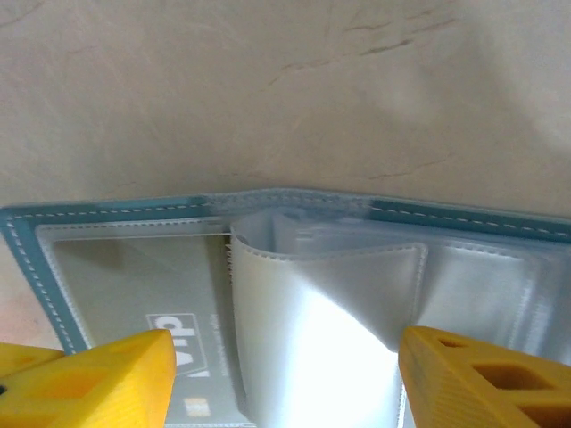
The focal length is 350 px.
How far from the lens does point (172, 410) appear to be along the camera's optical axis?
0.132 meters

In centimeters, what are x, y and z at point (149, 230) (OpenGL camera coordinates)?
(-3.5, -0.4, -9.3)

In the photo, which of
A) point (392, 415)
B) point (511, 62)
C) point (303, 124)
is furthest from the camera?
point (392, 415)

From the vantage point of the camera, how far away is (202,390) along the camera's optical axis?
124 millimetres

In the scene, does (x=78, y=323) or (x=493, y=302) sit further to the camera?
(x=78, y=323)

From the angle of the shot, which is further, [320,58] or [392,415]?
[392,415]

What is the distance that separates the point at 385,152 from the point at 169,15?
6.2cm

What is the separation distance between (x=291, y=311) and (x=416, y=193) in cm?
4.1

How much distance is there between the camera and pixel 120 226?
0.093 m

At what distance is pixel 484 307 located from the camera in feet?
0.271

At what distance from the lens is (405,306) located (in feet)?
0.283

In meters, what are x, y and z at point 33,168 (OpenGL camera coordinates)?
(-0.097, 0.018, -0.135)

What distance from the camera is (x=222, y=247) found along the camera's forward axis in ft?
0.307

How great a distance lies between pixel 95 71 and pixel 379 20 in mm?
81

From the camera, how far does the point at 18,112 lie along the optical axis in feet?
0.408

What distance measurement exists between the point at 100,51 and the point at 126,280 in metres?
0.066

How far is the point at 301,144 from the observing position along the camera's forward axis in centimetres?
8.7
